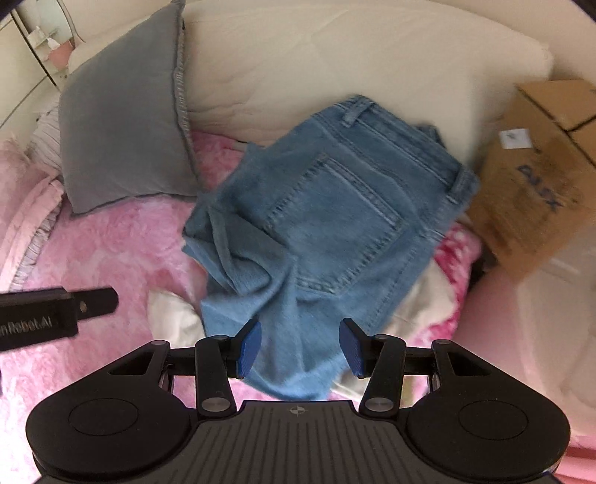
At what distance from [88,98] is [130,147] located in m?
0.178

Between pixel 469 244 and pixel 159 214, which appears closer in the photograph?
pixel 469 244

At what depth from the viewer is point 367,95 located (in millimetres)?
306

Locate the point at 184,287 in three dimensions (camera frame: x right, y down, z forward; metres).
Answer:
(-0.172, 0.044, 0.389)

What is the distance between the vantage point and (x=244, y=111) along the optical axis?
419 mm

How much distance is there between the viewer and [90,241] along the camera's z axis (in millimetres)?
467

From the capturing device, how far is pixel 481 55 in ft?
0.699

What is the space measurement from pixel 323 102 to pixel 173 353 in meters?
0.367

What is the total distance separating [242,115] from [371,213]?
306 millimetres

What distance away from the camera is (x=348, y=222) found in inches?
10.64

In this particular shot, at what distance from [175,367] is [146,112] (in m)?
0.475

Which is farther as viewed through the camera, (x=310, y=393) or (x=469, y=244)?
(x=469, y=244)

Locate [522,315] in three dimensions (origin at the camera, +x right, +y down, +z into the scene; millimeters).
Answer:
(297, 77, 280)

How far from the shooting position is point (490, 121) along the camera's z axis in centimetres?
25.0

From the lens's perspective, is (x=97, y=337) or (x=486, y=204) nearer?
(x=486, y=204)

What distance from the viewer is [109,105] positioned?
0.376 m

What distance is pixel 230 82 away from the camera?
38.5 cm

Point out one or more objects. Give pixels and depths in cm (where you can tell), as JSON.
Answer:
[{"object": "cardboard box", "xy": [540, 168]}, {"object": "jeans", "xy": [328, 223], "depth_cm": 26.9}]
